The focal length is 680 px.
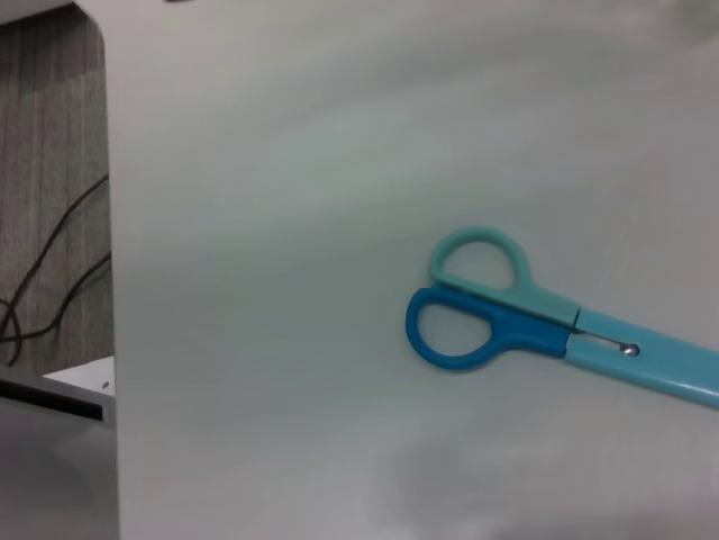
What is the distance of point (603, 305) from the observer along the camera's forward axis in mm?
226

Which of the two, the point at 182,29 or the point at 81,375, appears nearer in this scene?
the point at 182,29

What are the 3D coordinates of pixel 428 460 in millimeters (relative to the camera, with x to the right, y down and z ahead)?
(20, 62, 224)

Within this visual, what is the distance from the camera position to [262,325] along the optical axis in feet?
0.85

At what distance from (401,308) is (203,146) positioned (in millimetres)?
119

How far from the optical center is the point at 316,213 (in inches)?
10.59

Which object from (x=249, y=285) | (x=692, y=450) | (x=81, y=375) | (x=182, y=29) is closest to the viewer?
(x=692, y=450)

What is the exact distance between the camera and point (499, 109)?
0.859ft

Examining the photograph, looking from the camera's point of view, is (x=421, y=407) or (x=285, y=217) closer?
(x=421, y=407)

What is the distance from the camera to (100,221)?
127.1 cm

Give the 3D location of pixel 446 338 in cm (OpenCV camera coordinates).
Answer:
(2.8, 2.3, 23.7)

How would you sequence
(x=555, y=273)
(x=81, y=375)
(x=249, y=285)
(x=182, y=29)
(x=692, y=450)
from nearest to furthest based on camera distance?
(x=692, y=450), (x=555, y=273), (x=249, y=285), (x=182, y=29), (x=81, y=375)

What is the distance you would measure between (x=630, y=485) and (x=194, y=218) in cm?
19.1

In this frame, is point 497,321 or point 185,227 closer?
point 497,321

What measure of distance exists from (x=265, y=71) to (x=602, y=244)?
16.3 cm

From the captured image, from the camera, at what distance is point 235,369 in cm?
25.5

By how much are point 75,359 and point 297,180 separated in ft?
3.37

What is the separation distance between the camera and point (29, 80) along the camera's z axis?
4.830ft

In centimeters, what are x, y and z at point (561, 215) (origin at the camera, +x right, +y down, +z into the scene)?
(6.9, -2.0, 24.1)

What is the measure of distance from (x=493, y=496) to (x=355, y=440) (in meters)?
0.05

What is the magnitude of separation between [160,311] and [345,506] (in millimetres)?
108

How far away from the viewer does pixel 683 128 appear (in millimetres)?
239

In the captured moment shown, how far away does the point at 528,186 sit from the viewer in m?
0.25
